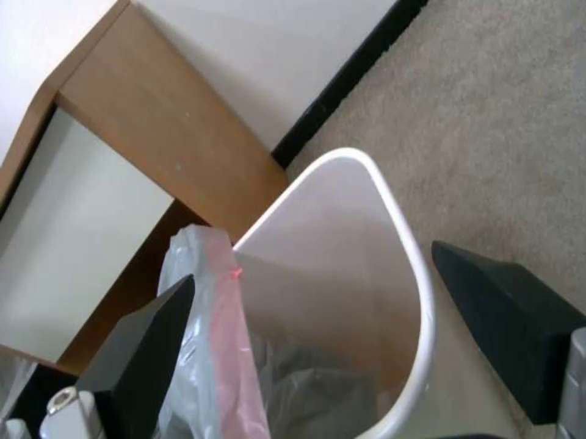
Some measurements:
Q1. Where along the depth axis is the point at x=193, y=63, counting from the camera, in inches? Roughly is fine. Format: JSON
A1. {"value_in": 24}

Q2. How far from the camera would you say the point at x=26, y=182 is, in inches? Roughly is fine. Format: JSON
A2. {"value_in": 14}

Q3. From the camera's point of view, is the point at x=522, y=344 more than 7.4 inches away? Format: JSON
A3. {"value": false}

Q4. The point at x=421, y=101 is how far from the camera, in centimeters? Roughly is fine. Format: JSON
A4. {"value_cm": 54}

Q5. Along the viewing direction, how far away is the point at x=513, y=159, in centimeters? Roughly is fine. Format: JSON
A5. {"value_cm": 40}

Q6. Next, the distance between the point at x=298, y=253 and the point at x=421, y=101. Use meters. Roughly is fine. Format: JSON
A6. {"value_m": 0.42}

